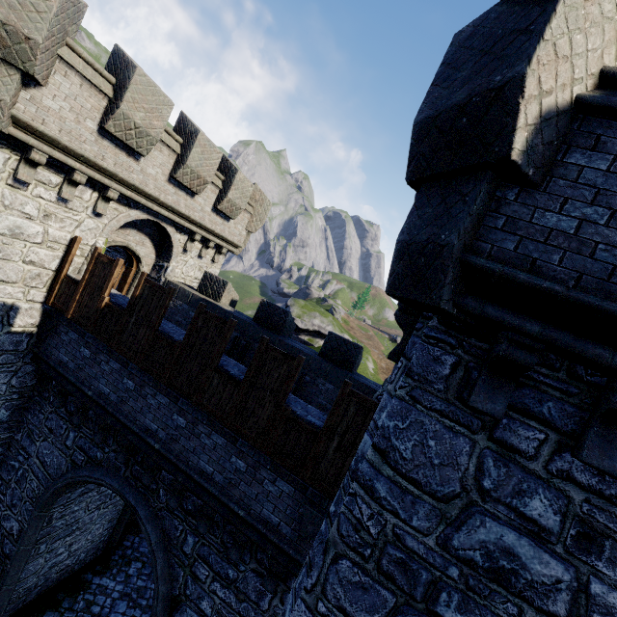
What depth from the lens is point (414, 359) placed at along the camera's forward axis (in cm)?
362

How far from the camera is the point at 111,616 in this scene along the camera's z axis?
36.8 feet

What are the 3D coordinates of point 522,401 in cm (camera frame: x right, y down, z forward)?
(219, 95, 316)

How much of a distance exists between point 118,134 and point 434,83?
8516 millimetres

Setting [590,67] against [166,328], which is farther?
[166,328]

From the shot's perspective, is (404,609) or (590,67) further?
(404,609)

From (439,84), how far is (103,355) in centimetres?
968

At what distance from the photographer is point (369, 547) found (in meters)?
3.45

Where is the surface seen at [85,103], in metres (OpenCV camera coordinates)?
(-5.63, -5.17, 7.79)

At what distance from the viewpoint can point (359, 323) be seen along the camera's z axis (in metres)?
73.4

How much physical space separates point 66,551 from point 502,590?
14.6 m

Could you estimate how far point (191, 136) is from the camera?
10.5 m

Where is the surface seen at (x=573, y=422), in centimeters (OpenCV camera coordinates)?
(258, 111, 301)

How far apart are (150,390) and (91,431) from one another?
298cm

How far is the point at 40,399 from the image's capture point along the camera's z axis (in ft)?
32.5

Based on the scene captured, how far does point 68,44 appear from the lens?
7.10m

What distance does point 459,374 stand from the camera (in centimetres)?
336

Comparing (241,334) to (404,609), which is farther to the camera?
(241,334)

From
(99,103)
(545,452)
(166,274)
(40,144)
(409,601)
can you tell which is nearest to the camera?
(545,452)

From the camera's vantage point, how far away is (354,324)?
7038cm

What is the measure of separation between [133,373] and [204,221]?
7.20 m

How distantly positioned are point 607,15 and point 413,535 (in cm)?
532

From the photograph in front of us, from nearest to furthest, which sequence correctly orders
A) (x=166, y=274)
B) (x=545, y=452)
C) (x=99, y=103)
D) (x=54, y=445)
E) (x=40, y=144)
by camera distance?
1. (x=545, y=452)
2. (x=40, y=144)
3. (x=99, y=103)
4. (x=54, y=445)
5. (x=166, y=274)
